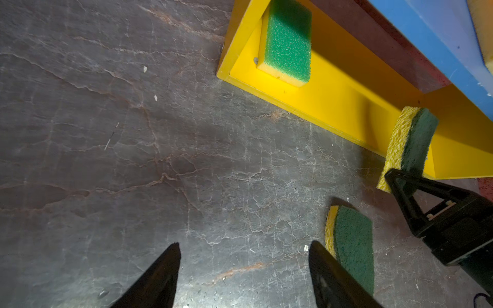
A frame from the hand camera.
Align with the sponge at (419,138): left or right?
The answer is right.

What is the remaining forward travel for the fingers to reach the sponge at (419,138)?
Still 14.9 cm.

